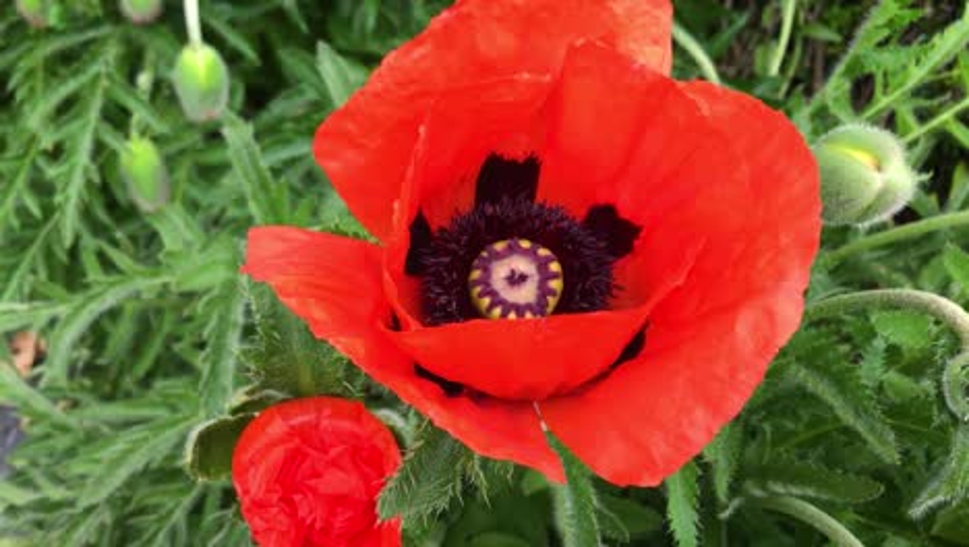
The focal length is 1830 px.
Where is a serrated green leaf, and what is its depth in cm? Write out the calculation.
Location: (812, 481)
Edges: (750, 473), (881, 492)
Span in the image = √((881 − 750)² + (492 − 473)²) = 132 px
Physical span ≈ 3.7 cm
Distance from the camera = focal length × physical span / span in the image = 1830 × 3.7 / 132 = 51.3 cm
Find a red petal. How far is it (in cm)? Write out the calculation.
Location: (678, 204)
Edges: (669, 473), (694, 83)
Span in the image = √((694 − 669)² + (473 − 83)²) = 391 px
Physical span ≈ 8.6 cm
Distance from the camera = focal length × physical span / span in the image = 1830 × 8.6 / 391 = 40.3 cm
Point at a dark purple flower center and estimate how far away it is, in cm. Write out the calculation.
Location: (522, 272)
Edges: (406, 264), (636, 237)
Span in the image = √((636 − 406)² + (264 − 237)²) = 232 px
Physical span ≈ 5.9 cm
Distance from the camera = focal length × physical span / span in the image = 1830 × 5.9 / 232 = 46.5 cm
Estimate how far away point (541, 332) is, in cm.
38.2
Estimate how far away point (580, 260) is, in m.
0.470
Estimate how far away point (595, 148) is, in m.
0.439
